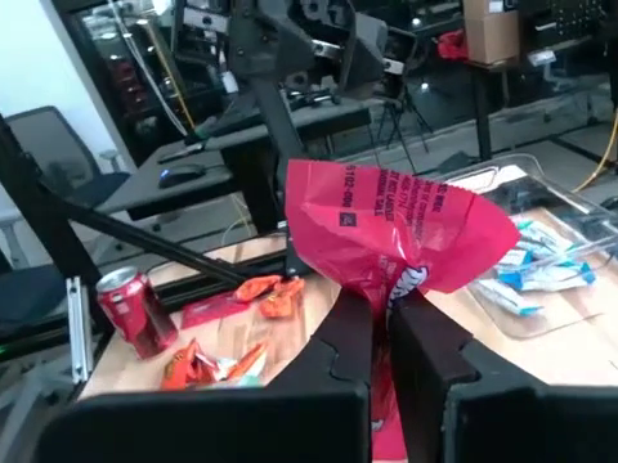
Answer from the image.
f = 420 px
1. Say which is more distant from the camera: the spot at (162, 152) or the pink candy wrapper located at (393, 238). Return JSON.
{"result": "spot at (162, 152)"}
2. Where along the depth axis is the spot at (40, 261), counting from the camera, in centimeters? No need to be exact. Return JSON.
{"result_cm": 197}
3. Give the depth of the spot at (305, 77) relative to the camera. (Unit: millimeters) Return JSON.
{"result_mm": 322}
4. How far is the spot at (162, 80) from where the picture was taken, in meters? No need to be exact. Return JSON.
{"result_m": 3.44}
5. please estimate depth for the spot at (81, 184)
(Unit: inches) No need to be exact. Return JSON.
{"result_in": 126}
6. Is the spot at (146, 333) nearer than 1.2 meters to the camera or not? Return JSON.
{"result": true}
